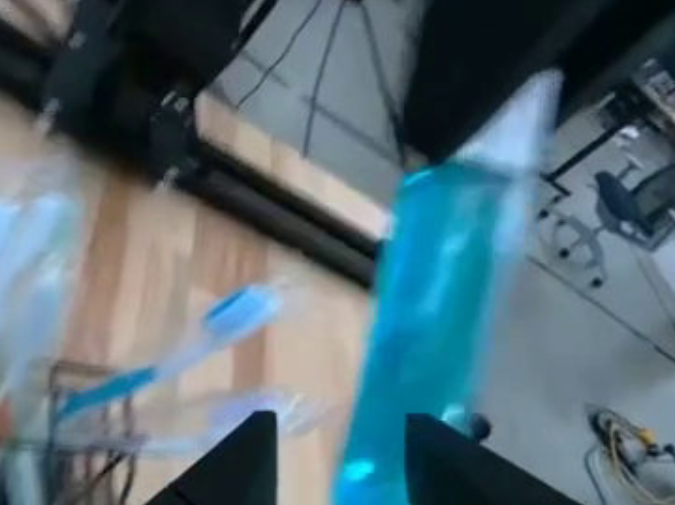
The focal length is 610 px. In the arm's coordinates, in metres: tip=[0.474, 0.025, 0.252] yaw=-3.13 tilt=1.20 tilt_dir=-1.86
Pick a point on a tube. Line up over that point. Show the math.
Tube: pixel (423, 359)
Where the gripper would land: below the picture
Error right in the picture ≈ 0.006 m
Error up in the picture ≈ 0.010 m
Picture right, in the arm's axes = (cos(yaw), sin(yaw)) = (cos(-3.13), sin(-3.13)) = (-1.000, -0.012)
Picture up, in the arm's axes = (-sin(yaw), cos(yaw)) = (0.012, -1.000)
Move = error right · picture right + error up · picture up = 0.006 · (-1.000, -0.012) + 0.010 · (0.012, -1.000) = (-0.006, -0.010) m
New position = tip + move = (0.474, 0.025) + (-0.006, -0.010) = (0.468, 0.015) m
Distance to move = √((-0.006)² + (-0.010)²) = 0.012 m
Lined up before moving (within 0.02 m)? 0.012 < 0.02, so yes
